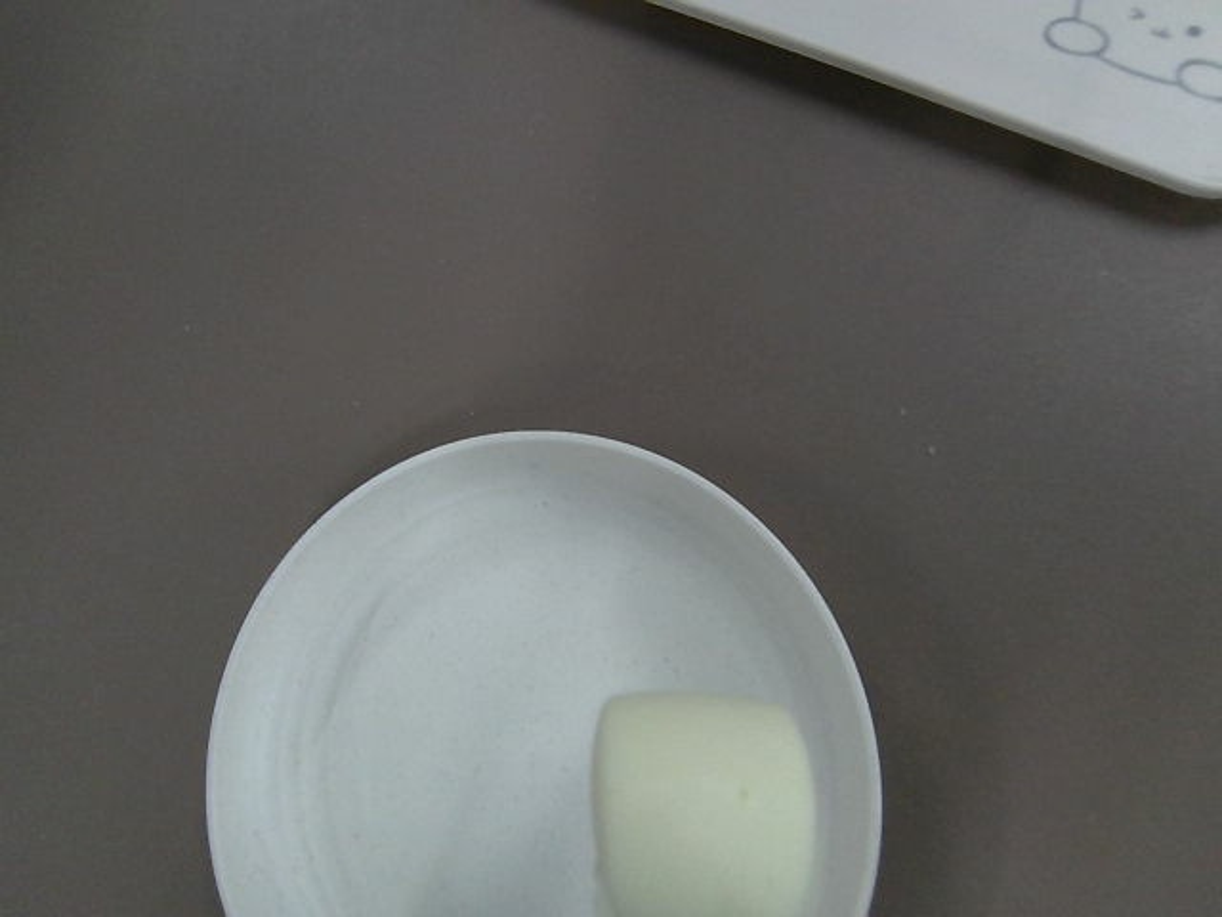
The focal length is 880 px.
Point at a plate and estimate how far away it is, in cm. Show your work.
Location: (430, 654)
Edge pixels: (226, 674), (856, 674)
Size in pixels = 856 - 226 = 630 px
Physical size: about 18.7 cm
Distance = focal length * physical size / size in pixels = 880 * 18.7 / 630 = 26.1 cm
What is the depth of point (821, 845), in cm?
24.2
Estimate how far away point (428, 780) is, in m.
0.276
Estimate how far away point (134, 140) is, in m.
0.355
